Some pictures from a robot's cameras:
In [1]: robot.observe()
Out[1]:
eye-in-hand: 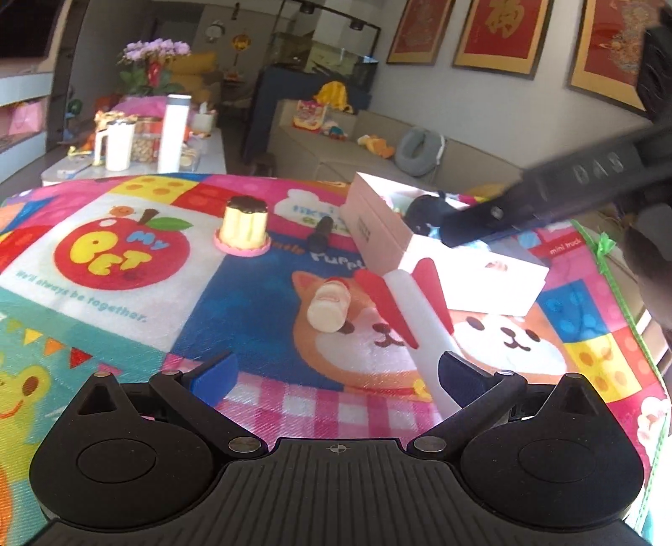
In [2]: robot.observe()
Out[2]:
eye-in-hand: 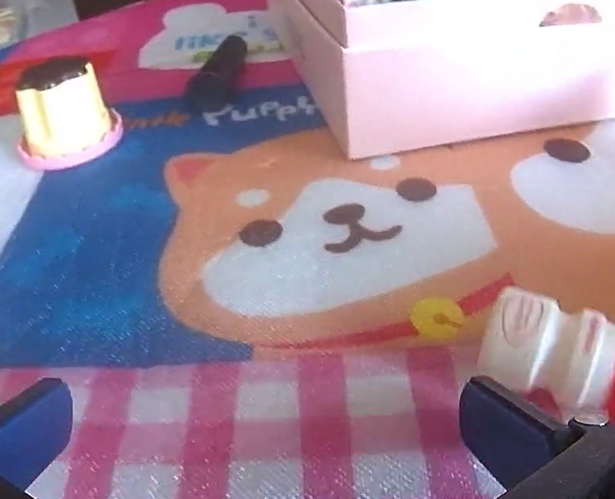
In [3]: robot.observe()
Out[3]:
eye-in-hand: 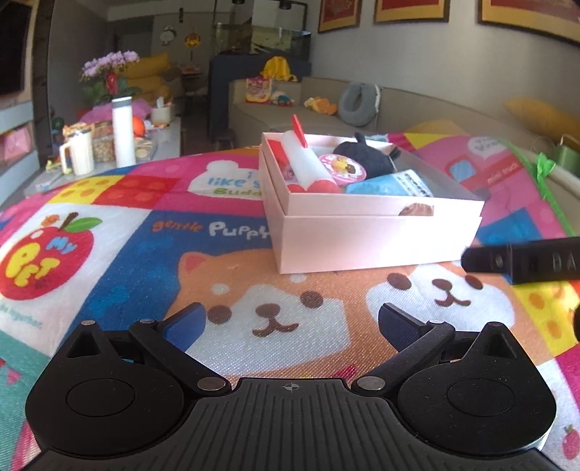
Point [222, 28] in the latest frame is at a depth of 82 in.
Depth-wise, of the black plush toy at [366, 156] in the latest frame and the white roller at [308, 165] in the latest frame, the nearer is the white roller.
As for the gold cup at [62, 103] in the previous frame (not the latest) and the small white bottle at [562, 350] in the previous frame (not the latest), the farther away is the gold cup.
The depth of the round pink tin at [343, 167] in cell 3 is 11 in.
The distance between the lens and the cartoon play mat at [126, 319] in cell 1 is 7 in.
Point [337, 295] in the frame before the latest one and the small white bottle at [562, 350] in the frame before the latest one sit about 3 in from each other.
